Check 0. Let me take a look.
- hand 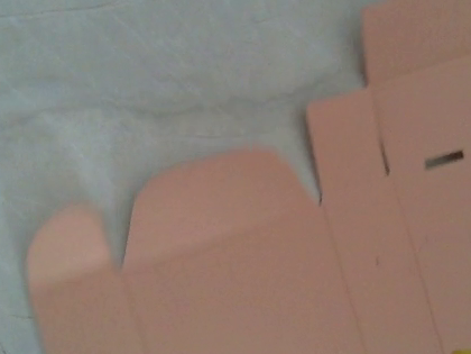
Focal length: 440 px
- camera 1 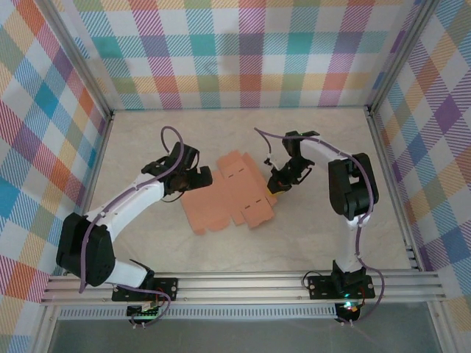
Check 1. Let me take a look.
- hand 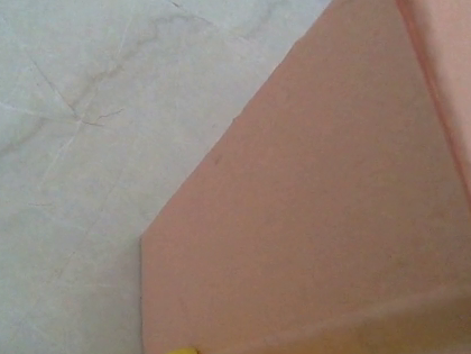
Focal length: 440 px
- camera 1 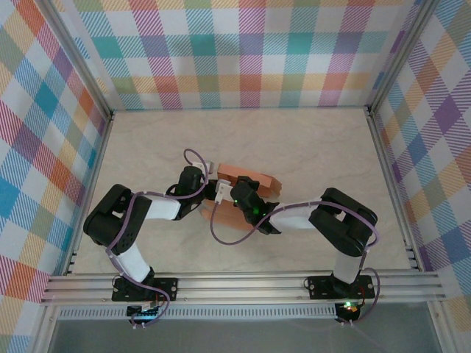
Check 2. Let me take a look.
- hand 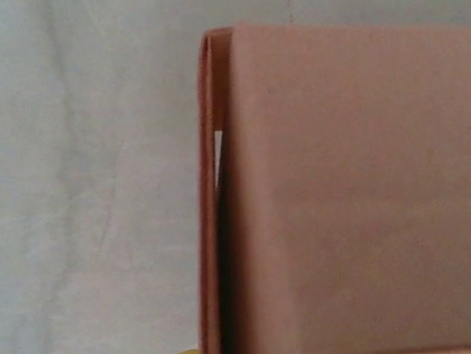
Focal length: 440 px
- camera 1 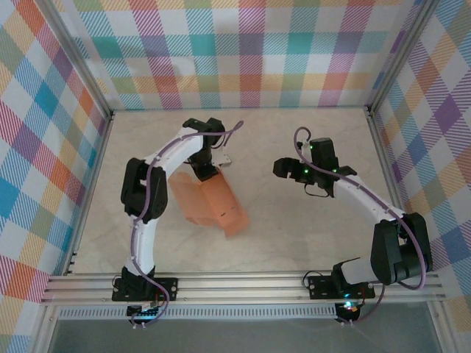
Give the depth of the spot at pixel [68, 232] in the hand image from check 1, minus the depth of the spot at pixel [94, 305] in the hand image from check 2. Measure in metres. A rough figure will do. -0.05
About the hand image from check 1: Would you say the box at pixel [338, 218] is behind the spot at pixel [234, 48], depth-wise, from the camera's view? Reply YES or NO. NO
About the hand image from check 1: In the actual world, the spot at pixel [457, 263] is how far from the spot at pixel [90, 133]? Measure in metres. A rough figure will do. 0.12
